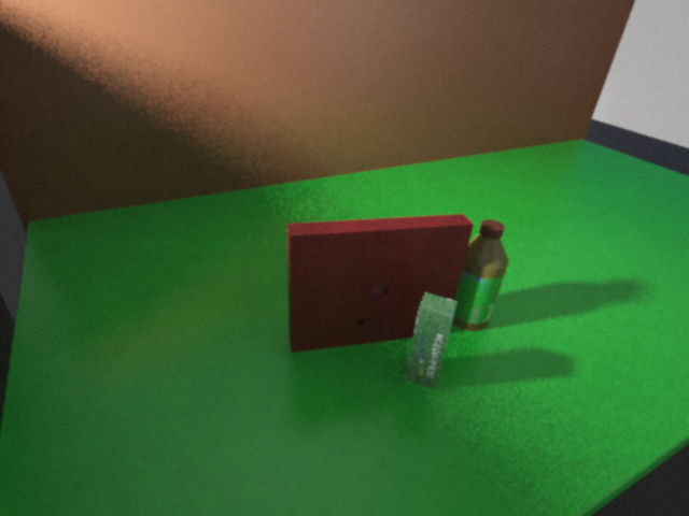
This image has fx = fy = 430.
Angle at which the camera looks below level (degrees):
33
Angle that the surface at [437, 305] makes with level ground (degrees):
1
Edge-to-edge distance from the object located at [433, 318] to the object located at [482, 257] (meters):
0.096
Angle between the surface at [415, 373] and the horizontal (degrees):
90
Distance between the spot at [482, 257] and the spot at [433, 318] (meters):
0.137
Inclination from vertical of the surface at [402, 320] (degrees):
0
